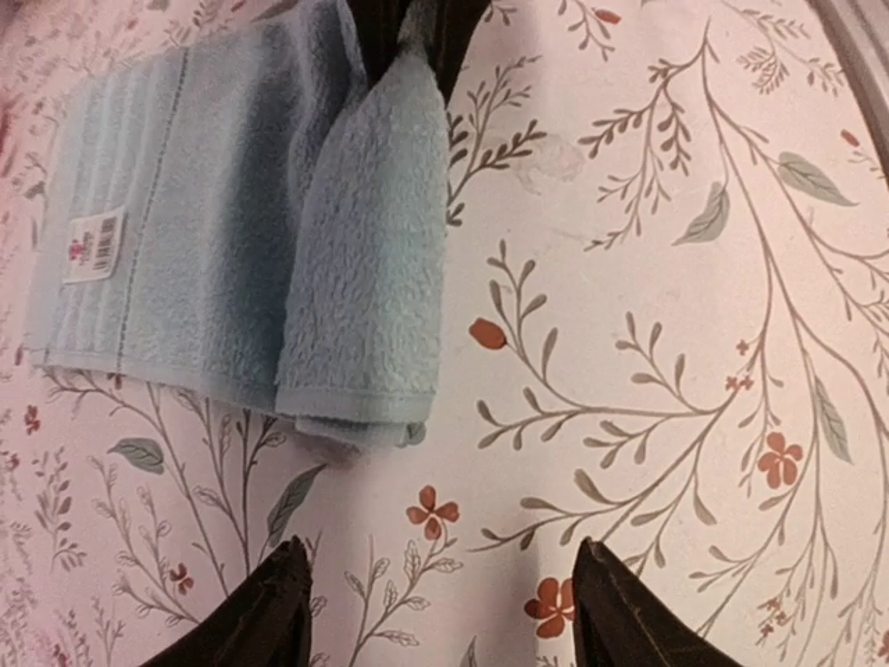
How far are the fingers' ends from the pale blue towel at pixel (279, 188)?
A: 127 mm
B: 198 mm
A

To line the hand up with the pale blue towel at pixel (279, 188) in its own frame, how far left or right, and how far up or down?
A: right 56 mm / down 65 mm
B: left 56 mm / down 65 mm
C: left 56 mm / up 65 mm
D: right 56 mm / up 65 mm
C

